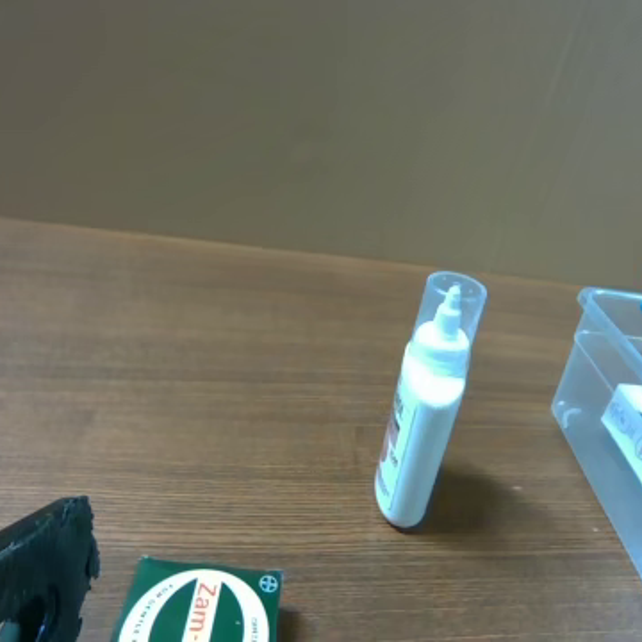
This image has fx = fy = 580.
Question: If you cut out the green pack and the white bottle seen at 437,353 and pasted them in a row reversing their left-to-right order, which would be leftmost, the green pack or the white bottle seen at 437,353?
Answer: The white bottle.

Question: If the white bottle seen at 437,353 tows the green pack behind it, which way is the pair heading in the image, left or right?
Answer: Right.

